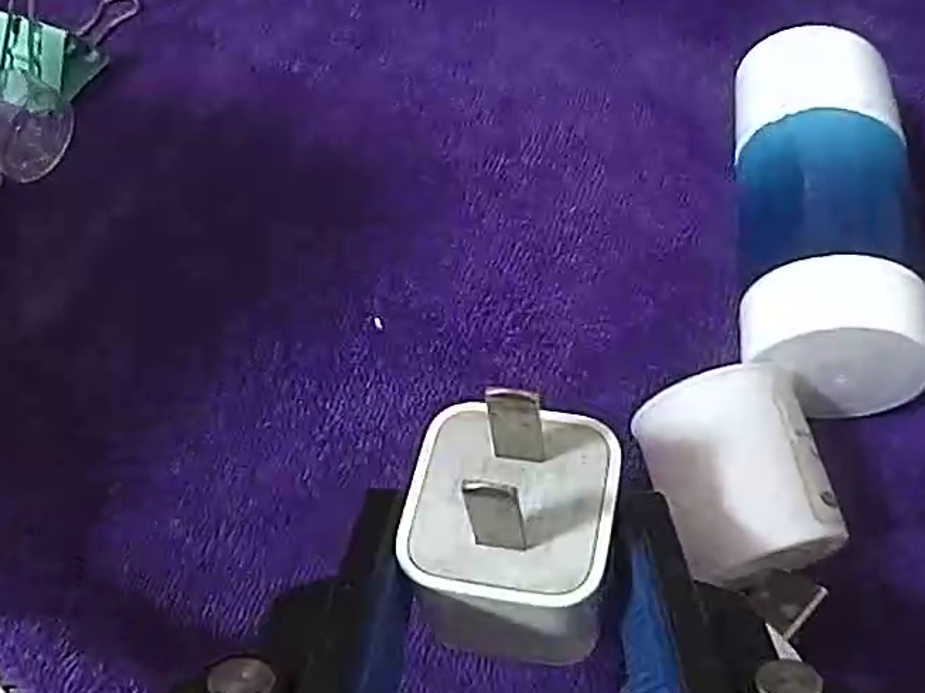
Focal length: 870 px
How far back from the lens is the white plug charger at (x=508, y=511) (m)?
0.103 m
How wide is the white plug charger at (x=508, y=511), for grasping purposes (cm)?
2.7 cm
